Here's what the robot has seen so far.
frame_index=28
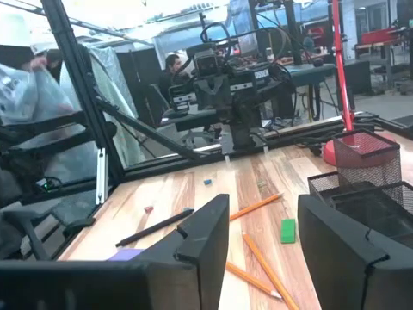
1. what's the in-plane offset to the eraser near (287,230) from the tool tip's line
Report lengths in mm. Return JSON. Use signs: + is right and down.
{"right_mm": 61, "down_mm": 189}
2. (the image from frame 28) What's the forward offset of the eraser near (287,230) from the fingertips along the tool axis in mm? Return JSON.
{"answer_mm": 250}
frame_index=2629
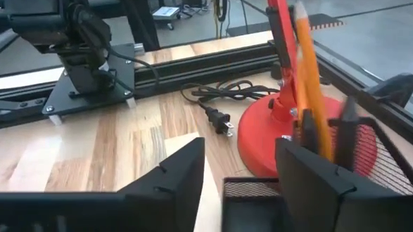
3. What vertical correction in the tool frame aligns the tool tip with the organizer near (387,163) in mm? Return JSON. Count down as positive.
{"down_mm": 84}
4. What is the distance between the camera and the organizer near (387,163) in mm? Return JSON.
{"answer_mm": 237}
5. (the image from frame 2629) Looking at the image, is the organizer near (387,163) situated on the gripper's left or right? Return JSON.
{"answer": "right"}
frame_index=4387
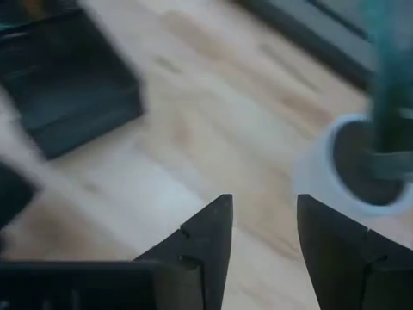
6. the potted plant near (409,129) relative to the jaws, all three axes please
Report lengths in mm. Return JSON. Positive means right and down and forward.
{"right_mm": 78, "down_mm": -18, "forward_mm": 45}
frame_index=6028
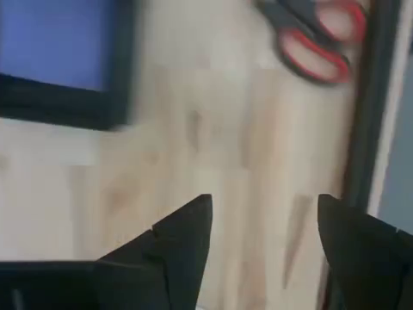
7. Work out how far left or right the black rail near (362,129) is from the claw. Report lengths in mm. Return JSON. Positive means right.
{"right_mm": 102}
